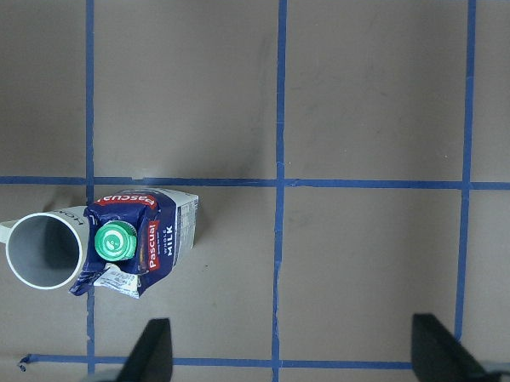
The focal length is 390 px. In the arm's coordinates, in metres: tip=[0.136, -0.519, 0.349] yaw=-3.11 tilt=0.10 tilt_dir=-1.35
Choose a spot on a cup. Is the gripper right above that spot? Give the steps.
Cup: at (47, 242)
Going straight down, the gripper lands at: (275, 227)
Gap right in the image ≈ -0.282 m
Gap up in the image ≈ -0.011 m
Image right, in the arm's axes = (cos(yaw), sin(yaw)) = (cos(-3.11), sin(-3.11)) = (-1.000, -0.032)
Image up, in the arm's axes = (-sin(yaw), cos(yaw)) = (0.032, -1.000)
Move = gap right × image right + gap up × image up = -0.282 × (-1.000, -0.032) + (-0.011) × (0.032, -1.000) = (0.282, 0.020) m
Target = tip + move = (0.136, -0.519) + (0.282, 0.020) = (0.418, -0.499) m
Length of the move = √(0.282² + 0.020²) = 0.283 m
Lined up (within 0.02 m)? 0.283 ≥ 0.02, so no
